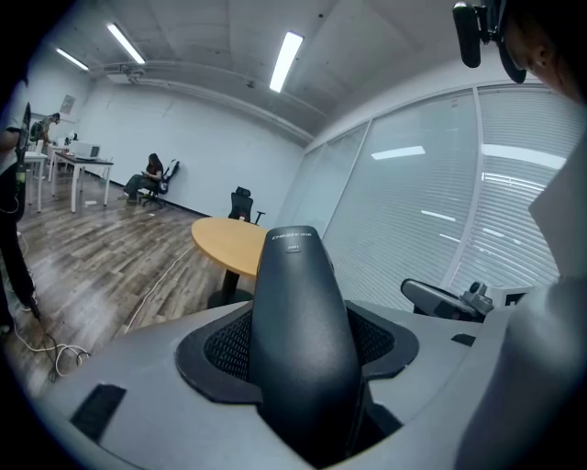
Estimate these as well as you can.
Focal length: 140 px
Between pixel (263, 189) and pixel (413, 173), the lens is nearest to pixel (413, 173).
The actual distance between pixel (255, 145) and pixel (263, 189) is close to 110 cm.
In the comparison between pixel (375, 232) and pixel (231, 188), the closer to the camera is pixel (375, 232).
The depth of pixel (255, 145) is 291 cm.
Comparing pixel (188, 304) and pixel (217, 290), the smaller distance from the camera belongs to pixel (188, 304).
